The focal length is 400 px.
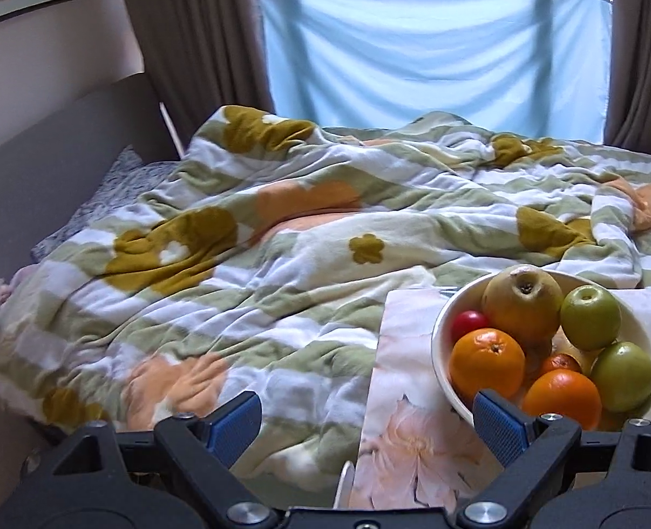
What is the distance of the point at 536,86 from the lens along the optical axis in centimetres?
125.6

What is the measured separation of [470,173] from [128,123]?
3.723 ft

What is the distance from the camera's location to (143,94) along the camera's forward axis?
1318 mm

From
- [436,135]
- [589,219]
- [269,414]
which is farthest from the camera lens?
[436,135]

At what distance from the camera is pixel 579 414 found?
0.209 m

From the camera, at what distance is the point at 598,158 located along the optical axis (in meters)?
0.987

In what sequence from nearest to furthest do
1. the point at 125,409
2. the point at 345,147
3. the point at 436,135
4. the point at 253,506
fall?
1. the point at 253,506
2. the point at 125,409
3. the point at 345,147
4. the point at 436,135

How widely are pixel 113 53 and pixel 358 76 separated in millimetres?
947

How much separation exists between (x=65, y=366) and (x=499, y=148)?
1204 millimetres

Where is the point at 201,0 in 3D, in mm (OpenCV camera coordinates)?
(-448, -920, 1128)

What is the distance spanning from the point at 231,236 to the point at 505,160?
2.506 feet

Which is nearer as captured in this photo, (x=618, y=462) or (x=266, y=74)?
(x=618, y=462)

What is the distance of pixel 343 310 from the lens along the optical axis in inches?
26.36

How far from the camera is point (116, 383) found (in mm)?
626

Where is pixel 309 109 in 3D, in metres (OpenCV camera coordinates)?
(-0.076, -0.623, 1.533)

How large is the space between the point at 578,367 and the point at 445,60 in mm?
1359

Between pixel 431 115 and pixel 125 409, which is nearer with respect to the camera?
pixel 125 409

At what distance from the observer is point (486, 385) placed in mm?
252

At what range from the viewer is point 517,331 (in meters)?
0.290

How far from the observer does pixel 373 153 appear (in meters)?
0.902

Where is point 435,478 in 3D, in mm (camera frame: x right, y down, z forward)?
(74, 146, 241)

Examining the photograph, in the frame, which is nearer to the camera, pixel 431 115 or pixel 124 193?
pixel 124 193

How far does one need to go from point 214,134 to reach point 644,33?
55.72 inches
